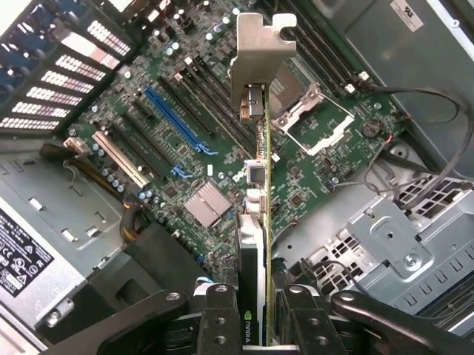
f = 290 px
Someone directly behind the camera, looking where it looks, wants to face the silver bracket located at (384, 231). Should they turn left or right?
Right

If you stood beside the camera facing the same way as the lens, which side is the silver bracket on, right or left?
Right

